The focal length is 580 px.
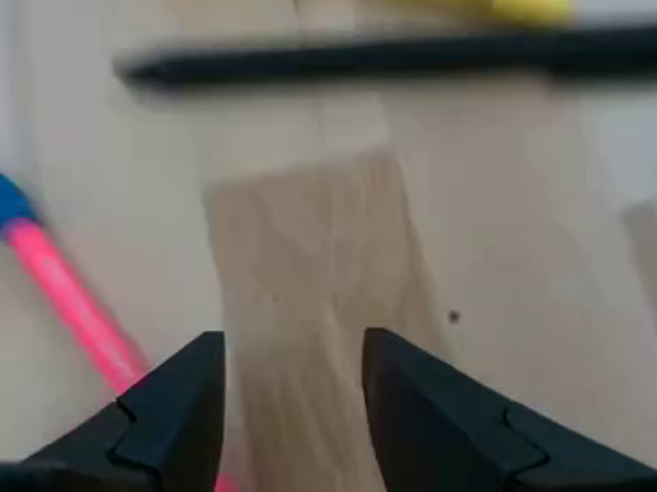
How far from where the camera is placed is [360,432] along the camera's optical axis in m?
0.121

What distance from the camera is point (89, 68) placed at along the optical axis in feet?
0.460

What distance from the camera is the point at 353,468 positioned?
120 millimetres

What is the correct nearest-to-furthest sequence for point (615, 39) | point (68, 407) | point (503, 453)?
point (503, 453)
point (68, 407)
point (615, 39)

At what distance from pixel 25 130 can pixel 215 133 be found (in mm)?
49

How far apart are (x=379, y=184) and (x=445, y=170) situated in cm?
1.5

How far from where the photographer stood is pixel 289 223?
5.20 inches

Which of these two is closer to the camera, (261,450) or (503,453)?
(503,453)

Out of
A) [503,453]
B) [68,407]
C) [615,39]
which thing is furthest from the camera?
[615,39]

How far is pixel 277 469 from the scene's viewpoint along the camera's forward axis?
119mm

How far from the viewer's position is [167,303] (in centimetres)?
12.6

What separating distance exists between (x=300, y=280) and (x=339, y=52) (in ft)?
0.180

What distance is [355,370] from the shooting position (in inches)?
4.91

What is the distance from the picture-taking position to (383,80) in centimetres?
14.2

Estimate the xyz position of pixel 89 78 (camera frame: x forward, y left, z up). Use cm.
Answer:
(14.0, 6.1, 4.3)

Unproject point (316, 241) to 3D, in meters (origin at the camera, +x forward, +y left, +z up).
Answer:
(0.131, 0.003, 0.001)

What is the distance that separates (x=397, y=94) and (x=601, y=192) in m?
0.050

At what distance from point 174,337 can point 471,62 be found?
0.305 ft

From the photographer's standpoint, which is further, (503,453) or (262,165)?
(262,165)

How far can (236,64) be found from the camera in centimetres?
13.6

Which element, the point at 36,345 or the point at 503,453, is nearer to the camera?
the point at 503,453

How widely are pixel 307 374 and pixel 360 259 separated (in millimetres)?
28

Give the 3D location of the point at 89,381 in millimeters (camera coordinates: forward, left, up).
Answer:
(121, 53, -30)
